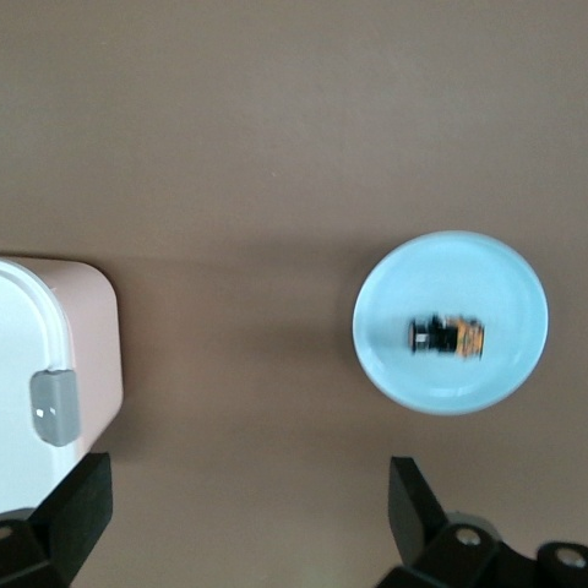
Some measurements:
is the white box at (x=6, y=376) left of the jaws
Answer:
yes
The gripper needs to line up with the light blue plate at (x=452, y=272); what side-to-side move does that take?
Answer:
17.6 centimeters to the right to line up with the light blue plate.
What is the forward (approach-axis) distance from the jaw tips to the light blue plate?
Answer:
Roughly 30.5 centimeters.
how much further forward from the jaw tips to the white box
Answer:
Approximately 22.7 centimeters.
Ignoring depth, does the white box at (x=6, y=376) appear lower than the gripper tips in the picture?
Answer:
No.
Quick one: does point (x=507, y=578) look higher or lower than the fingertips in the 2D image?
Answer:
Point (x=507, y=578) is lower in the 2D image.
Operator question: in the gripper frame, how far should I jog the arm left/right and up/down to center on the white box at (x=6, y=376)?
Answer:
To center the white box at (x=6, y=376) on the tool axis, the gripper moves 21.9 centimeters to the left and 3.4 centimeters down.
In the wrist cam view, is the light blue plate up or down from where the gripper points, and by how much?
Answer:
Approximately 4.7 centimeters up.
